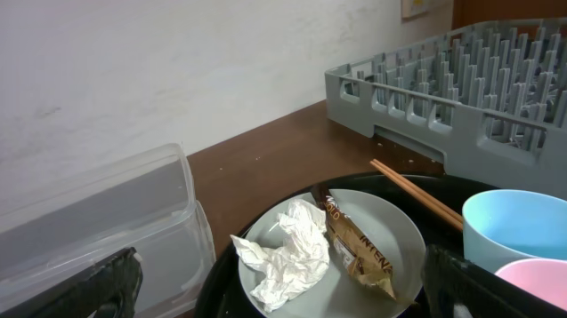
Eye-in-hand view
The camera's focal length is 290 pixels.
range to the spot at pixel (127, 78): 21 inches
distant one of the spot at pixel (62, 104), the spot at pixel (357, 22): the spot at pixel (357, 22)
the spot at pixel (218, 261) observed depth: 12 inches
